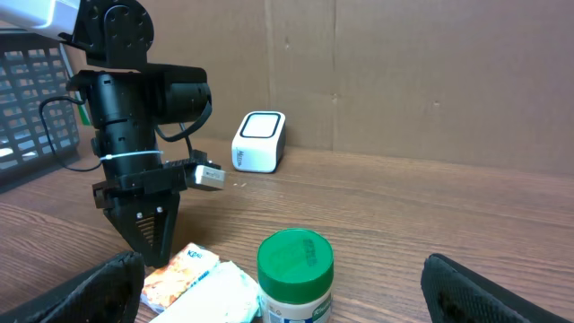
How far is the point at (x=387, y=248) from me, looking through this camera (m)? 0.365 m.
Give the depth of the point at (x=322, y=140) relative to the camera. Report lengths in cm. I'd say 65.5 cm.
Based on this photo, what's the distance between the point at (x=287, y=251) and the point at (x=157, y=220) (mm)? I'd say 152 mm.
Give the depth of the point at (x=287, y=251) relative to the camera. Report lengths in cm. Approximately 25.1 cm.
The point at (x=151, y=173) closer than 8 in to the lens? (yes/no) No.
